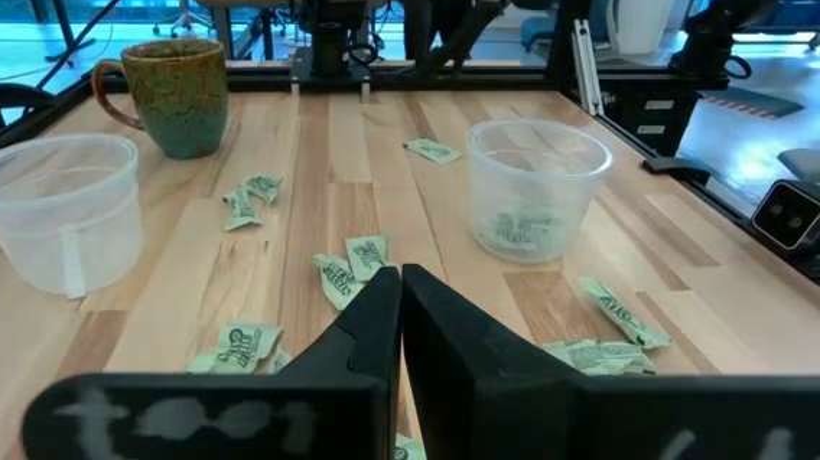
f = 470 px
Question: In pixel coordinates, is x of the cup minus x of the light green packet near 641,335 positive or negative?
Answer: negative

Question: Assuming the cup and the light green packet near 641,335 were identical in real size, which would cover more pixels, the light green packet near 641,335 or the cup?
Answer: the light green packet

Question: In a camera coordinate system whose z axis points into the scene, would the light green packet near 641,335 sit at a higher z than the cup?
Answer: no

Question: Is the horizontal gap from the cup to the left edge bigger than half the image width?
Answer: no

